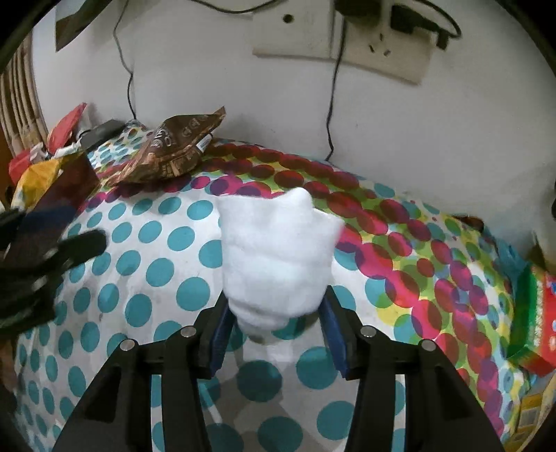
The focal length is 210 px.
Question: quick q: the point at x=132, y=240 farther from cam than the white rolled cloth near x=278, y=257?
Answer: Yep

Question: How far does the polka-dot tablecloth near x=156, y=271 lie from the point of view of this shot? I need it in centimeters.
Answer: 14.0 cm

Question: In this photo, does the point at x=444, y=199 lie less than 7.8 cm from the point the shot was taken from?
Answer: Nope

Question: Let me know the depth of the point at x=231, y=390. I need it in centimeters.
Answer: 9.3 cm

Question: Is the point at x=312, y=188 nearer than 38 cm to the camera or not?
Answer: Yep

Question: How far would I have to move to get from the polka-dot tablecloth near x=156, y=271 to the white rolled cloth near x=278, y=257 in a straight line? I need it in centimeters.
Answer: 10.5 cm

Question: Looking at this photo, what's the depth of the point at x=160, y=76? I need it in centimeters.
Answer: 23.1 cm

